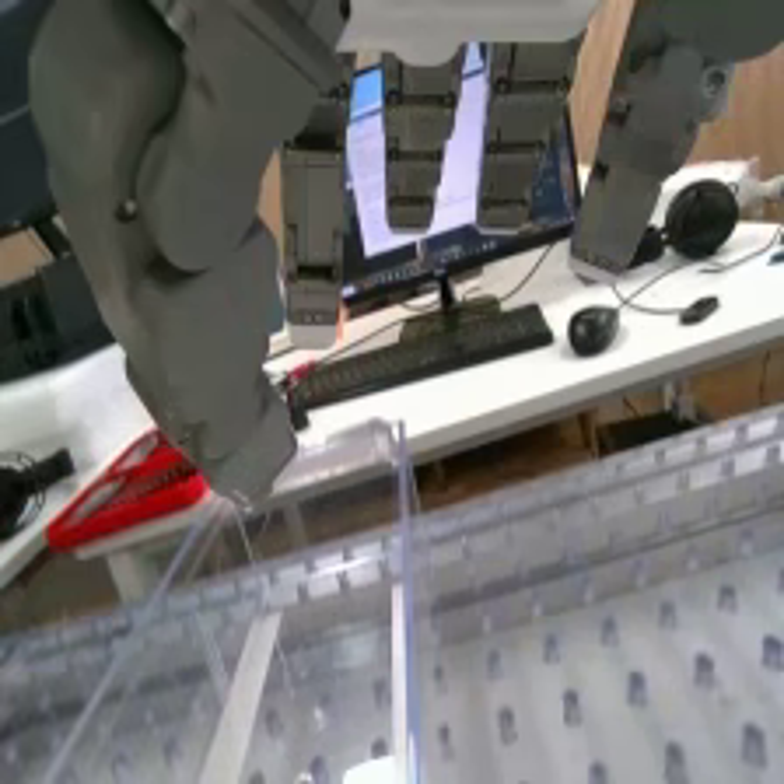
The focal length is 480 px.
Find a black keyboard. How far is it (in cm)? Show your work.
Pixel: (474, 341)
Endpoints: (293, 391), (543, 323)
Size in the image = √((543 − 293)² + (391 − 323)²) = 259 px
Physical size ≈ 42.4 cm
Distance = focal length × physical size / size in the image = 480 × 42.4 / 259 = 78.6 cm
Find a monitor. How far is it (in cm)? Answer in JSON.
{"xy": [379, 264], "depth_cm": 92.9}
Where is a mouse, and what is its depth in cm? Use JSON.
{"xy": [593, 330], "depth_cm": 63.2}
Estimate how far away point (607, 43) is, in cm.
216.5
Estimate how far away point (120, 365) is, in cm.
97.2
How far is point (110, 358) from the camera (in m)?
0.948
